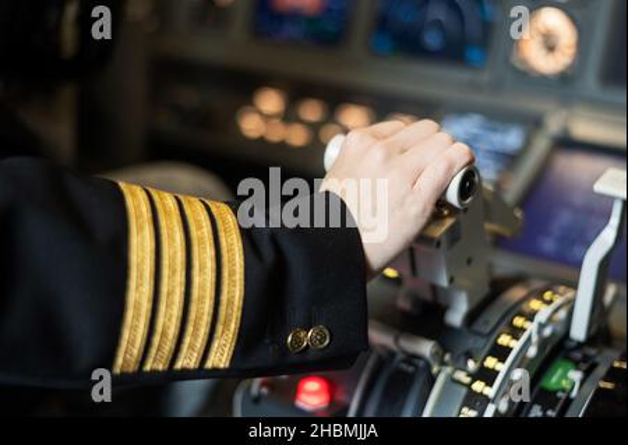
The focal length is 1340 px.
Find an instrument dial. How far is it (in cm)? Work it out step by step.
Pixel: (549, 43)
Edge pixels: (535, 74), (563, 11)
Apparent size = √((563 − 535)² + (74 − 11)²) = 69 px
Real size ≈ 8.1 cm
Distance from the camera = focal length × real size ÷ apparent size = 1340 × 8.1 ÷ 69 = 157.3 cm
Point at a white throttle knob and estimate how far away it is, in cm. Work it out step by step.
Pixel: (454, 191)
Edge pixels: (325, 149), (476, 191)
Apparent size = √((476 − 325)² + (191 − 149)²) = 157 px
Real size ≈ 10.6 cm
Distance from the camera = focal length × real size ÷ apparent size = 1340 × 10.6 ÷ 157 = 90.5 cm
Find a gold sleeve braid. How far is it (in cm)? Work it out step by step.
Pixel: (179, 283)
Edge pixels: (177, 370), (182, 197)
Apparent size = √((182 − 177)² + (370 − 197)²) = 173 px
Real size ≈ 10.9 cm
Distance from the camera = focal length × real size ÷ apparent size = 1340 × 10.9 ÷ 173 = 84.4 cm
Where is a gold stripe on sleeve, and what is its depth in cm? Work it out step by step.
Pixel: (137, 281)
Edge pixels: (131, 371), (141, 189)
Apparent size = √((141 − 131)² + (371 − 189)²) = 182 px
Real size ≈ 11.3 cm
Distance from the camera = focal length × real size ÷ apparent size = 1340 × 11.3 ÷ 182 = 83.2 cm
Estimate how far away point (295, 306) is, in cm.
87.1
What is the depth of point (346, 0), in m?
1.786
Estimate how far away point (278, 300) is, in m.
0.870
